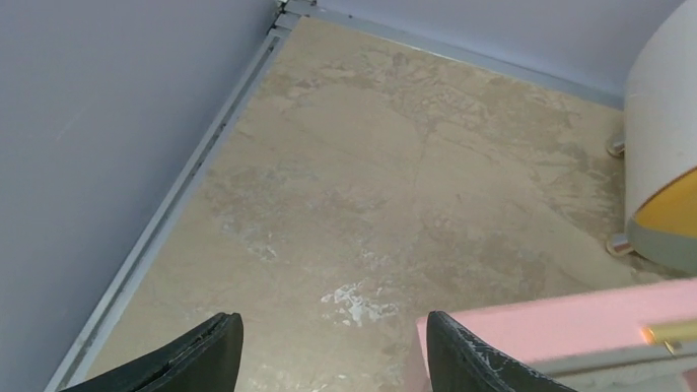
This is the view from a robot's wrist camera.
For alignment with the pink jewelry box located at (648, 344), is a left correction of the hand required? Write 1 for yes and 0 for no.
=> 0
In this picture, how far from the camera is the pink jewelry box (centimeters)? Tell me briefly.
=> The depth at the pink jewelry box is 19 centimeters.
